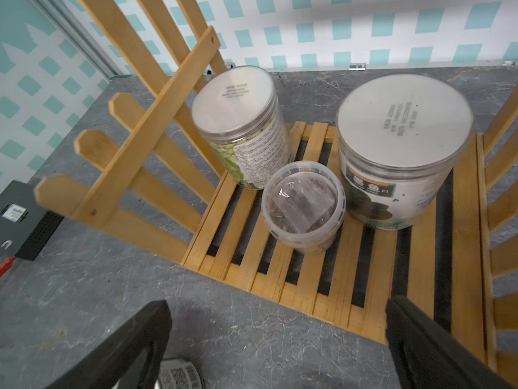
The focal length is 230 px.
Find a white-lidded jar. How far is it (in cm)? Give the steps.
Position in the image: (404, 118)
Edges: (337, 116), (446, 175)
Span in the image = sqrt((446 - 337)^2 + (175 - 116)^2) = 124 px
Real span: about 8.3 cm
Depth = focal length * real span / span in the image = 230 * 8.3 / 124 = 15.4 cm
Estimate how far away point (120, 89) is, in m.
0.56
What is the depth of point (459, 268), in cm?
19.6
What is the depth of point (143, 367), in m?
0.08
